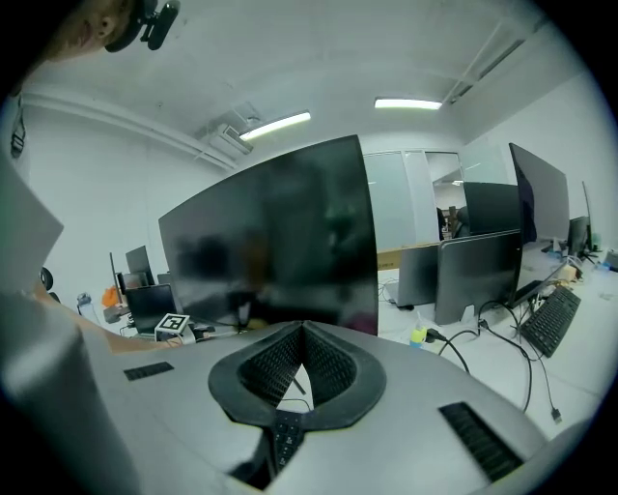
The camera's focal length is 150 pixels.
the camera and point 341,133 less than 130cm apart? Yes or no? no
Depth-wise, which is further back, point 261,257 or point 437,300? point 437,300
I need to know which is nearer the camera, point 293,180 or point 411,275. point 293,180
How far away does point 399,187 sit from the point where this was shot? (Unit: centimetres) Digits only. 228.5
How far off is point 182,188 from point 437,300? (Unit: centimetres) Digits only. 318.7
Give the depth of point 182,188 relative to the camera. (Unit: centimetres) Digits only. 193.5
